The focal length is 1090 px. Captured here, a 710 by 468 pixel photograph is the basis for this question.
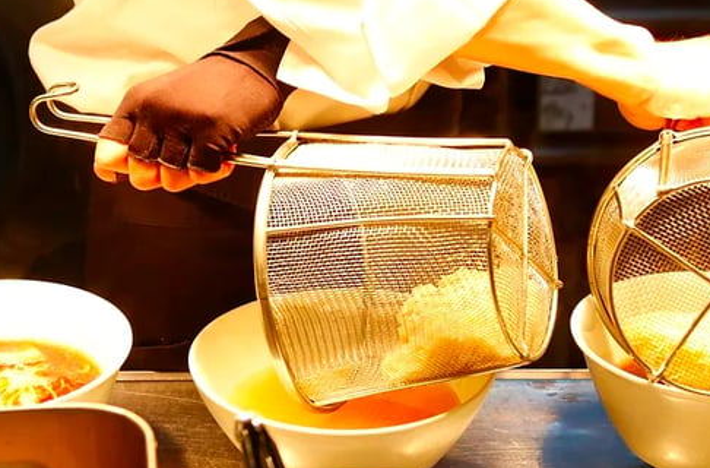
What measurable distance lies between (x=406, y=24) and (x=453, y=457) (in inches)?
17.7

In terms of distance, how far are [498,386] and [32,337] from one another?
0.52 meters

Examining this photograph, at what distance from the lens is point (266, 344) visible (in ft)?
3.60

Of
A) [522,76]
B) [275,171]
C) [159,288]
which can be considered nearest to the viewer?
[275,171]

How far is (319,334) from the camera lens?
3.37 ft

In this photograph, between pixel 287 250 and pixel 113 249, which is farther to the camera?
pixel 113 249

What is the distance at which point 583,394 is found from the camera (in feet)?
3.99

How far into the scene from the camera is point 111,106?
1351 millimetres

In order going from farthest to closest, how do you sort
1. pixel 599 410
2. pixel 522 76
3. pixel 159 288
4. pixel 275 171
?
pixel 522 76, pixel 159 288, pixel 599 410, pixel 275 171

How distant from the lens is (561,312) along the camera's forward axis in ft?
7.64

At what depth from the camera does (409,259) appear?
104 centimetres

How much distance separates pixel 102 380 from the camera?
39.9 inches

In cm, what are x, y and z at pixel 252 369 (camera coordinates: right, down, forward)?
(-11, 14, 116)

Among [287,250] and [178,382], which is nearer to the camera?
[287,250]

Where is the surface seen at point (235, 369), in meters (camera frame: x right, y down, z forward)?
(-0.12, 0.14, 1.14)

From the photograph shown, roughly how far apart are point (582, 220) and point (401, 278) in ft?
4.90

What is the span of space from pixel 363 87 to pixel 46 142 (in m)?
1.42

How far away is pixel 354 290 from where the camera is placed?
105 centimetres

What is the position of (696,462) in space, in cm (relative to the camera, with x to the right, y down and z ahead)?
(31, 21, 100)

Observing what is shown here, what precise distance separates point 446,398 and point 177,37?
519mm

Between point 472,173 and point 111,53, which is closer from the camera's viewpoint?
point 472,173

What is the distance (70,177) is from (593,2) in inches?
48.6

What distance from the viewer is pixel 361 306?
105 cm
